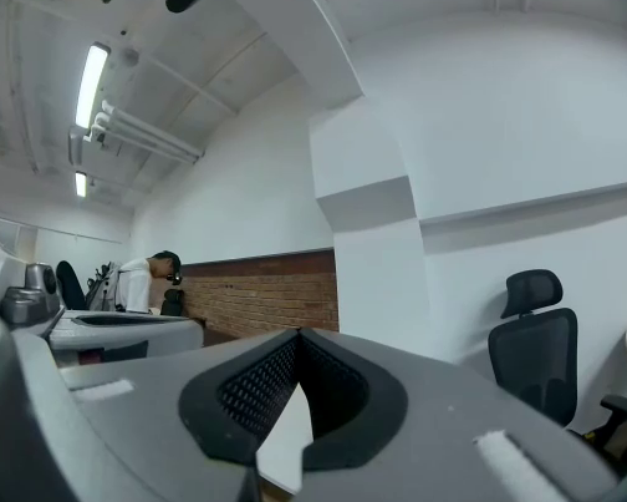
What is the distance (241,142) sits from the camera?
159.5 cm

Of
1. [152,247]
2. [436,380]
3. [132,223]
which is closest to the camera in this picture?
[436,380]

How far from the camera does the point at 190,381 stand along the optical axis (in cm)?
4.9

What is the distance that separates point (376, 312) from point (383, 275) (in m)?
0.17

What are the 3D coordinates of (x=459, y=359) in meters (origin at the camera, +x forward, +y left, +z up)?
(0.759, -0.738, -0.556)

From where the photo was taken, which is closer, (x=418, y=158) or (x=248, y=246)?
(x=418, y=158)

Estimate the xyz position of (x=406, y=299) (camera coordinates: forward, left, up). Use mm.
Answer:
(766, -400, -213)

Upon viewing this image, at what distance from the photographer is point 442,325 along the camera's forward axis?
82.8 cm

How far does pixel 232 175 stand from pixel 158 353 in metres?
1.83

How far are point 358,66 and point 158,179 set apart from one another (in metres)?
3.85

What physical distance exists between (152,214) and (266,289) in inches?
126.95

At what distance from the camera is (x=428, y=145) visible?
2.558 ft

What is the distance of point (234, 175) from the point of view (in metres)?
1.58

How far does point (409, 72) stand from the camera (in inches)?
32.61

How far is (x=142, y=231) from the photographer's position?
10.276ft

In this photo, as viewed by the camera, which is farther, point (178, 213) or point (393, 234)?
point (178, 213)

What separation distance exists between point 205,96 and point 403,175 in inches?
83.03

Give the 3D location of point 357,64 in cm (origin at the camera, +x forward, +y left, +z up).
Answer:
(100.9, -35.3, 138.0)

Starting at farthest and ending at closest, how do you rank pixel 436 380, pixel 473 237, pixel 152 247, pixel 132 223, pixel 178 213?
pixel 132 223 → pixel 152 247 → pixel 178 213 → pixel 473 237 → pixel 436 380

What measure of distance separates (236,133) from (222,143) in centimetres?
26.6

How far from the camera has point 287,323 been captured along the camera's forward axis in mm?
1286

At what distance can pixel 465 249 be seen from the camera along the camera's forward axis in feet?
2.64

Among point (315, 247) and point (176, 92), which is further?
point (176, 92)
